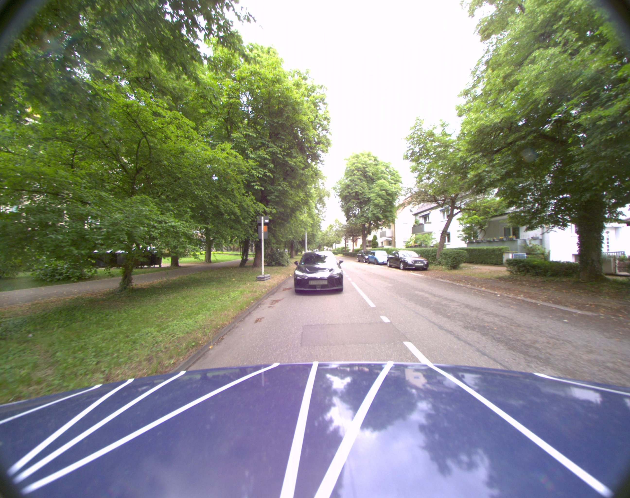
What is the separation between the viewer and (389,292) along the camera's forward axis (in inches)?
333

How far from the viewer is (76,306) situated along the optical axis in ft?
19.4

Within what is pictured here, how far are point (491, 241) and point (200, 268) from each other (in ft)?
77.6

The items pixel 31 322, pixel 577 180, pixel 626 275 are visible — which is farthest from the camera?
pixel 626 275

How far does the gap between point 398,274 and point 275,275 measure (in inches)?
298

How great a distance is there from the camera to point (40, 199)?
3.88 metres

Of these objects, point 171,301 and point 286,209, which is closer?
point 171,301

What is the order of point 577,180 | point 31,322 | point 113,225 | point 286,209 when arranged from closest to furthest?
point 113,225
point 31,322
point 577,180
point 286,209

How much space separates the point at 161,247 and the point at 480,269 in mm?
18349

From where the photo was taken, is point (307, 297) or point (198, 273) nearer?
point (307, 297)

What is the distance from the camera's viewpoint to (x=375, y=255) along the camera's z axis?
75.0 ft

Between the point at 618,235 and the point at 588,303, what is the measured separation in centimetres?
1679

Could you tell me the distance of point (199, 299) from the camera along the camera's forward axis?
6.88m

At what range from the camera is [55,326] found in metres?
4.33

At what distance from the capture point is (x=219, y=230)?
804cm

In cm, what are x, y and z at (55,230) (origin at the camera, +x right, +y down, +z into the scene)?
(-415, -33, 352)

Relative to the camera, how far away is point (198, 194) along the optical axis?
7.21m

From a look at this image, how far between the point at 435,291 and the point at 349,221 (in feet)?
108

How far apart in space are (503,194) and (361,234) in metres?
31.2

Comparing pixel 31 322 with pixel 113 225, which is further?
pixel 31 322

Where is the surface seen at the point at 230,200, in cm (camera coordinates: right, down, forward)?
(-331, -196, 851)

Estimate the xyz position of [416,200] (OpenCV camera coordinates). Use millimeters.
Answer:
(7494, -3806, 16471)

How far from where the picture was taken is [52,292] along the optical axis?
781 cm
